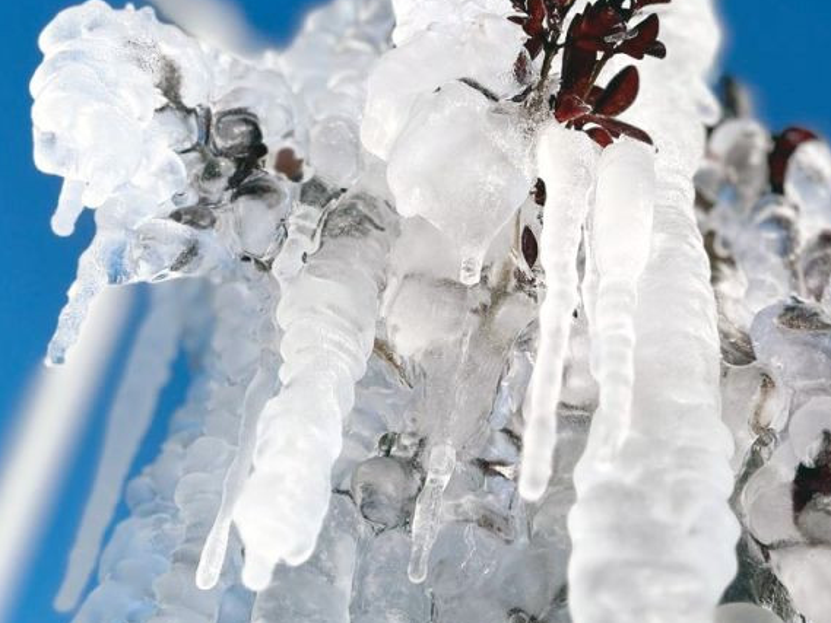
the icicle at (311,387) maximum length: 2.5 in.
the icicle at (311,387) distance to camera: 8.5 in.
